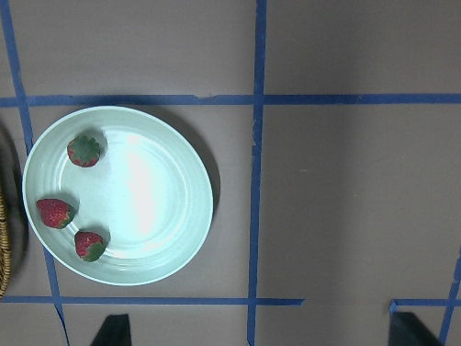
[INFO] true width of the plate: 19.5 cm
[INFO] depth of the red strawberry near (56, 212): 44.6 cm
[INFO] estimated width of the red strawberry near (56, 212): 3.4 cm
